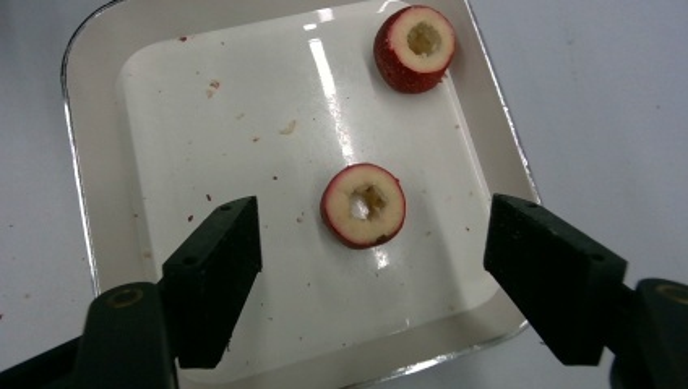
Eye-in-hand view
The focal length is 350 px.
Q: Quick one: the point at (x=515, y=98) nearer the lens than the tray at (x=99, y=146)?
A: Nope.
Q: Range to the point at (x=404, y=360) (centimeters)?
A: I'd estimate 11.4 cm.
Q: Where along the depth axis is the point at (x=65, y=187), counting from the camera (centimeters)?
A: The camera is 13.1 cm from the point at (x=65, y=187).
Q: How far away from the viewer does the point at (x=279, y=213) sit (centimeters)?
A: Around 13.2 cm.
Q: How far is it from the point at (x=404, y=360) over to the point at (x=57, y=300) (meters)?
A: roughly 0.123 m
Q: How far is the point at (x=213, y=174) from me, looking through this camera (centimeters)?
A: That's 13.3 cm.
